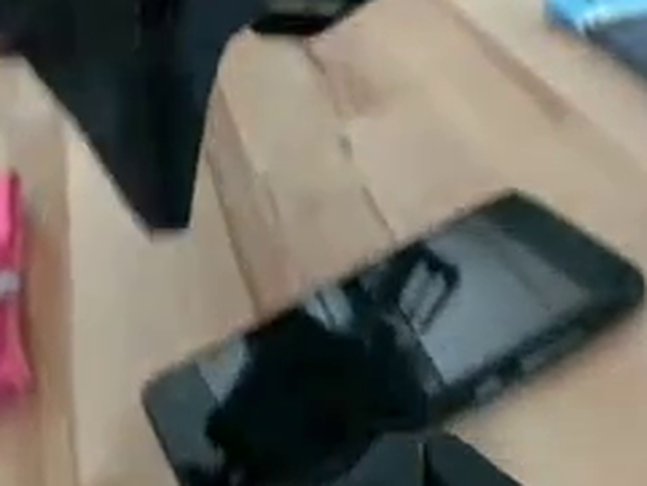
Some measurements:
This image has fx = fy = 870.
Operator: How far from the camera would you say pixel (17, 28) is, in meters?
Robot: 0.290 m
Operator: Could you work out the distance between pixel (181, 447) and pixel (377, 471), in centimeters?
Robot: 18.8 cm
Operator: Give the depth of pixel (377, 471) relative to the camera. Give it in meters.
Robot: 0.090 m
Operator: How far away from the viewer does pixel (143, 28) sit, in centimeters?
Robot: 27.7 cm
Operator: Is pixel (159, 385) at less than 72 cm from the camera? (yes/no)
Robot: Yes
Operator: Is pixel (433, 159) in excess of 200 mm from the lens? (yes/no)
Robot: Yes
